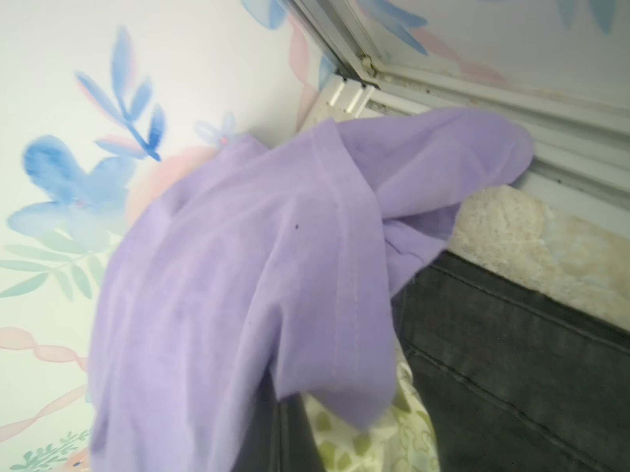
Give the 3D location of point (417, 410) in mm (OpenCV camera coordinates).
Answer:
(62, 100, 173)

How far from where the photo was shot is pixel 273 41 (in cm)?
26.7

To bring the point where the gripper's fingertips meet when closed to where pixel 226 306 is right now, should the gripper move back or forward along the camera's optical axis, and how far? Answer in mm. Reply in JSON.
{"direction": "forward", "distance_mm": 25}

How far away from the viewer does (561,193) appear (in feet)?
0.584

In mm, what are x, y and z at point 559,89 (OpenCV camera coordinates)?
(174, -100, 219)

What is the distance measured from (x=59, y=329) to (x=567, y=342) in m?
0.454

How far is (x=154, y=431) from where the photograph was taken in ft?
0.395

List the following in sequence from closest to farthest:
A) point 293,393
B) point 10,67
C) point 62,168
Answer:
point 293,393, point 10,67, point 62,168

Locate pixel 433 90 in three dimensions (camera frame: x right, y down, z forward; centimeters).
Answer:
(11.7, -13.8, 28.7)

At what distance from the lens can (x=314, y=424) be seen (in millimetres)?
123

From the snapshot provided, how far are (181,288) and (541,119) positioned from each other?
0.288 meters

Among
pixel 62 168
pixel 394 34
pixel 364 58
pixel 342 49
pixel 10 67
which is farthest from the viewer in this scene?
pixel 364 58

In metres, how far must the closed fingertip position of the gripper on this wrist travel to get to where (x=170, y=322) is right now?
0.070

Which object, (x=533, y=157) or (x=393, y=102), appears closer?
(x=533, y=157)

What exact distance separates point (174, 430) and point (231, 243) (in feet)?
0.276

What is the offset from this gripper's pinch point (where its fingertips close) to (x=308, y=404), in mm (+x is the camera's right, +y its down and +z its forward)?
(11, 17, 20)

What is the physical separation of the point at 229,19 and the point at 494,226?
267 mm

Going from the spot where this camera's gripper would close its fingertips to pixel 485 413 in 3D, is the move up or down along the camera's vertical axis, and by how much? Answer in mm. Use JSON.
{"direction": "down", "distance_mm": 43}

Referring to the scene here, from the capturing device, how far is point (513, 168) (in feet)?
0.623

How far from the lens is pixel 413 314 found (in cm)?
18.8

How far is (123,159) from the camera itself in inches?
9.26

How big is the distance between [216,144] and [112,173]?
0.108 m

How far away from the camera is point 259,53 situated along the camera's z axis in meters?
0.264

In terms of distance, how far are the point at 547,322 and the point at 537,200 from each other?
0.227ft

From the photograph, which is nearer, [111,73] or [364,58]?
[111,73]

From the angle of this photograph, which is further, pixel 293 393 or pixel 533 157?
pixel 533 157

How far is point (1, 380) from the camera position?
268 millimetres
